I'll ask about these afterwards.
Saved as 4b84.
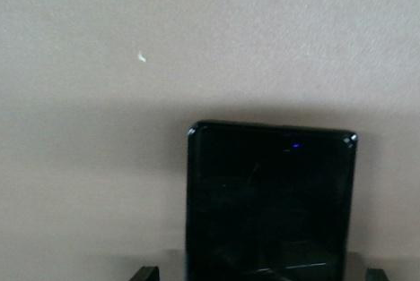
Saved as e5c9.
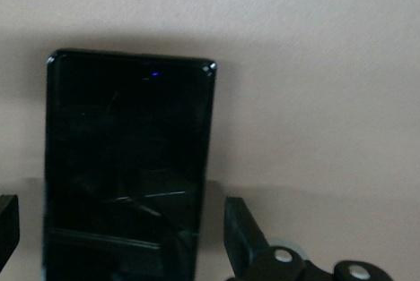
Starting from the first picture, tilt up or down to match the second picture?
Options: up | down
down
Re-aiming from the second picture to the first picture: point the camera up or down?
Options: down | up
up
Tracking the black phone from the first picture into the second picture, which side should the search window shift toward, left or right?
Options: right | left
left
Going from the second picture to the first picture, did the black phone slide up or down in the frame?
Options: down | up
down
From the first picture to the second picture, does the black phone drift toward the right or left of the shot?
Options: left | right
left
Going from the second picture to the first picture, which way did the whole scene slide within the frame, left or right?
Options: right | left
right
